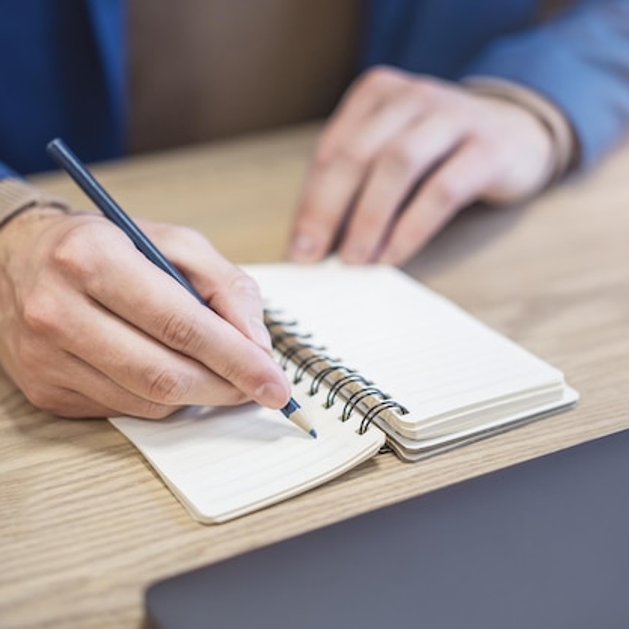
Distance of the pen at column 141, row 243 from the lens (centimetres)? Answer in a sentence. Relative to the camera, the pen at column 141, row 243 sits at a depth of 52.3 cm.
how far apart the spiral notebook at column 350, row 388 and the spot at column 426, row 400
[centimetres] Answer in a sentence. The spiral notebook at column 350, row 388 and the spot at column 426, row 400 sit about 2.7 cm from each other.
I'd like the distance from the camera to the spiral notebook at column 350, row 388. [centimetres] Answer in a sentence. The distance between the lens and the spiral notebook at column 350, row 388 is 51.7 cm.
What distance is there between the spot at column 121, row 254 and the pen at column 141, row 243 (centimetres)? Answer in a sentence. Going straight from the spot at column 121, row 254 to the pen at column 141, row 243 covers 1.6 cm.
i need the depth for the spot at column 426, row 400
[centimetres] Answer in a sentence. The camera is separated from the spot at column 426, row 400 by 51.0 cm.
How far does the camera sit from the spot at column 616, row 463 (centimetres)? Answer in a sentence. The distance from the camera to the spot at column 616, row 463 comes out to 48.9 cm.
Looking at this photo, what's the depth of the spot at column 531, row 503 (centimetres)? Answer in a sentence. The spot at column 531, row 503 is at a depth of 47.0 cm.
